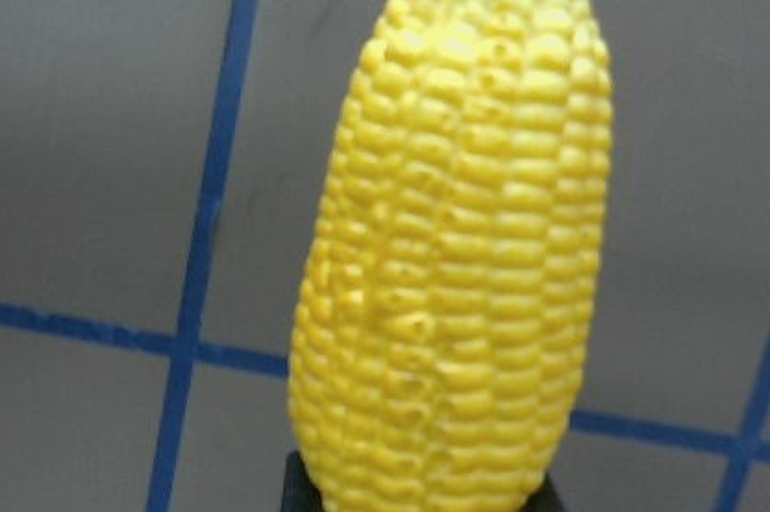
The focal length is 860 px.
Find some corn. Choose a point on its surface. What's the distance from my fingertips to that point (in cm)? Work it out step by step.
Where the fingertips would meet: at (410, 502), depth: about 16.0 cm
Corn: at (447, 304), depth: about 11.8 cm
Ahead = object depth - fingertip depth = 11.8 - 16.0 = -4.2 cm
Right of the fingertips: about 0.2 cm
Down from the fingertips: about -4.3 cm
Total distance = sqrt(ahead^2 + right^2 + down^2) = sqrt((-4.2)^2 + 0.2^2 + (-4.3)^2) = 6.0 cm
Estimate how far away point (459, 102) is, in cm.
11.4
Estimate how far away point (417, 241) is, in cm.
11.8
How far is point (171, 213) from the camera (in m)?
0.363
